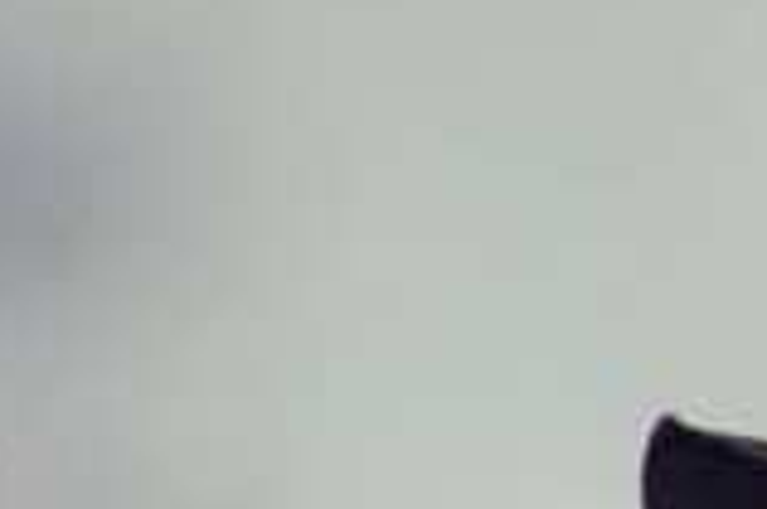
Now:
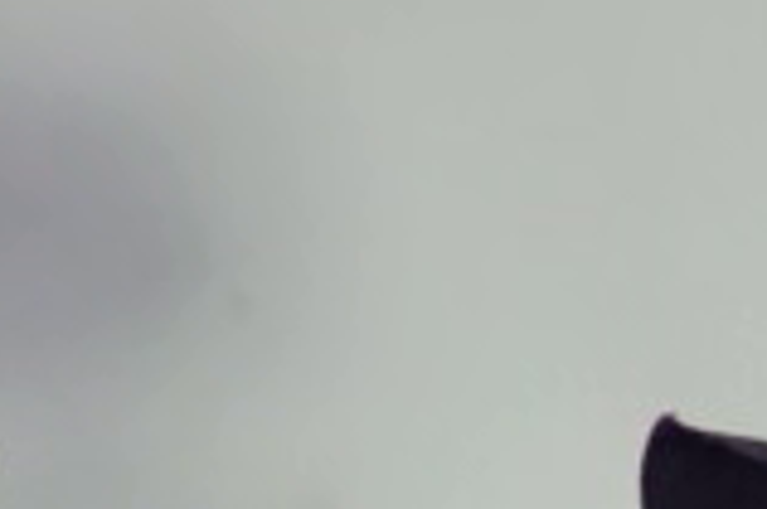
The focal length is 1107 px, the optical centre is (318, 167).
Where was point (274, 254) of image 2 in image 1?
[108, 211]
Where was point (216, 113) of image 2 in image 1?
[55, 89]
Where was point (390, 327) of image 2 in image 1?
[214, 272]
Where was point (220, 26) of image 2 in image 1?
[59, 12]
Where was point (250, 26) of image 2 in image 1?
[85, 10]
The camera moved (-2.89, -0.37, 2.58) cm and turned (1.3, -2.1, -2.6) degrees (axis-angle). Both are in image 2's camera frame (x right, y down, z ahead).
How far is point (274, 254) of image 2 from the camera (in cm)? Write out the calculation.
In image 1: (108, 211)
Lens distortion: small
Corrected for the turn = (108, 211) rotated by (-1.3, 2.1, 2.6) degrees = (147, 227)
Disparity in x = 147 − 274 = -127 px
Pixels from centre = 147 − 318 = -171 px
Depth = (focal length × move right − pixels from centre × move ahead) / disparity = (1107 × (-2.89) − (-171) × 2.58) / (-127) = (-3199.23 − (-441.18)) / (-127) = -2758.05 / (-127) = 21.7 cm
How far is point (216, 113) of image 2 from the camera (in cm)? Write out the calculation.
In image 1: (55, 89)
Lens distortion: small
Corrected for the turn = (55, 89) rotated by (-1.3, 2.1, 2.6) degrees = (101, 104)
Disparity in x = 101 − 216 = -115 px
Pixels from centre = 101 − 318 = -217 px
Depth = (focal length × move right − pixels from centre × move ahead) / disparity = (1107 × (-2.89) − (-217) × 2.58) / (-115) = (-3199.23 − (-559.86)) / (-115) = -2639.37 / (-115) = 23.0 cm
